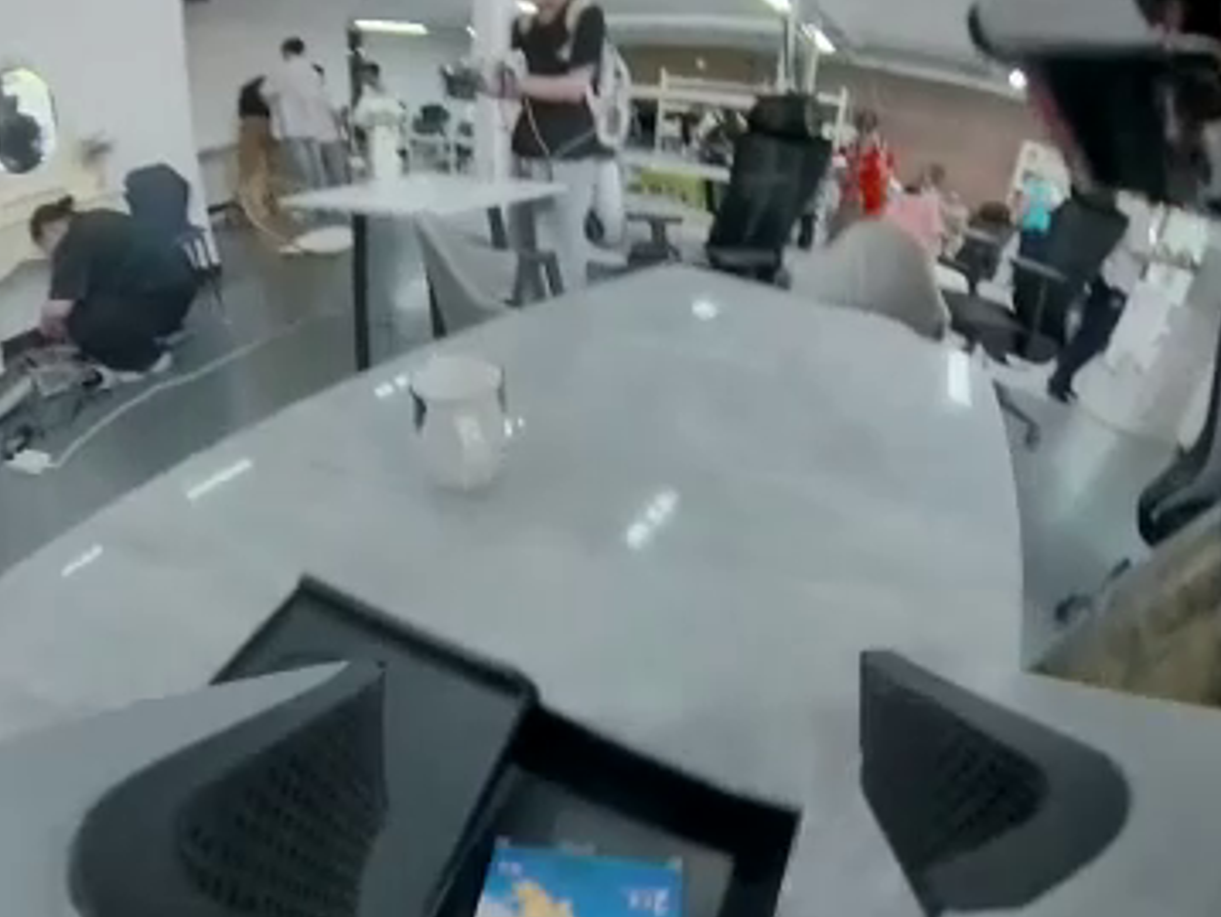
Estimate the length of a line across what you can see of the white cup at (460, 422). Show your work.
Actual size ≈ 6.7 cm
Edge pixels: (417, 426), (505, 418)
Size in pixels = sqrt((505 - 417)^2 + (426 - 418)^2) = 88 px
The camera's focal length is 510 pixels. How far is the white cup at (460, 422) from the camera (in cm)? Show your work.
Distance from the camera = focal length * actual size / size in pixels = 510 * 6.7 / 88 = 38.8 cm
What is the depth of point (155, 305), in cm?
175.0
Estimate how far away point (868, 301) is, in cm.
154.6
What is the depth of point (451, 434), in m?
0.371
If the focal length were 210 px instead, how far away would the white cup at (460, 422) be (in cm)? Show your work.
Distance from the camera = focal length * actual size / size in pixels = 210 * 6.7 / 88 = 16.0 cm
